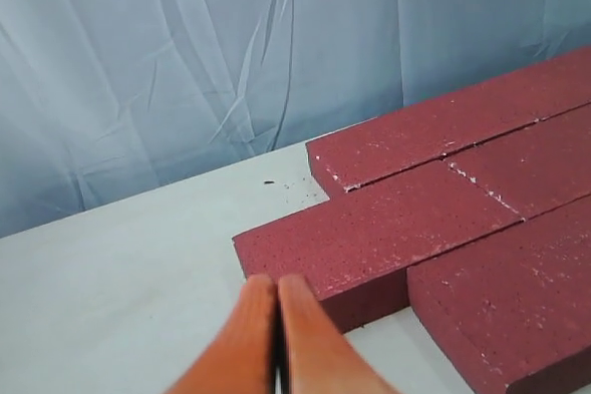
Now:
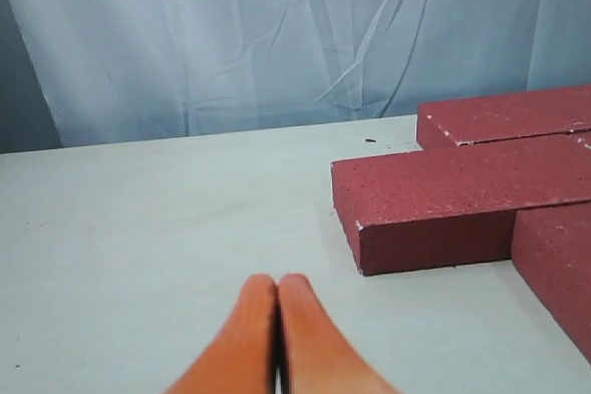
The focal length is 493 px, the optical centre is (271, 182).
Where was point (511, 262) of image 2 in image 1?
[411, 309]
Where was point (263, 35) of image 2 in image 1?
[138, 92]
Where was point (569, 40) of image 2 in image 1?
[431, 39]
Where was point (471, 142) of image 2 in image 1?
[358, 186]
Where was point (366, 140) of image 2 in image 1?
[265, 183]
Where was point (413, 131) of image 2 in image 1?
[307, 167]
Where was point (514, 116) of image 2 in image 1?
[392, 145]
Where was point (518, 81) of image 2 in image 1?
[394, 87]
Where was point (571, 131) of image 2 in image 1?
[444, 155]
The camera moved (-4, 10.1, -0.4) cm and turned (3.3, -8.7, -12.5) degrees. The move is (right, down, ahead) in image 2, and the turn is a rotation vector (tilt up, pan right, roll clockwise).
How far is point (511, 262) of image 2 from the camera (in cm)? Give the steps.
Match in image 1: (411, 309)
Lens distortion: small
Without the rotation = (411, 309) rotated by (-3.3, 8.7, 12.5) degrees = (462, 385)
Shift in y = 385 - 262 = 123 px
Pixels from centre = 385 - 182 = 203 px
Depth = (focal length · move down - pixels from centre · move ahead) / shift = (493 · 10.1 - 203 · (-0.4)) / 123 = (4979.3 - (-81.2)) / 123 = 5060.5 / 123 = 41.1 cm
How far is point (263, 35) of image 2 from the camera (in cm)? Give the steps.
Match in image 1: (138, 92)
Lens distortion: small
Without the rotation = (138, 92) rotated by (-3.3, 8.7, 12.5) degrees = (235, 105)
Shift in y = 105 - 35 = 70 px
Pixels from centre = 105 - 182 = -77 px
Depth = (focal length · move down - pixels from centre · move ahead) / shift = (493 · 10.1 - (-77) · (-0.4)) / 70 = (4979.3 - 30.8) / 70 = 4948.5 / 70 = 70.7 cm
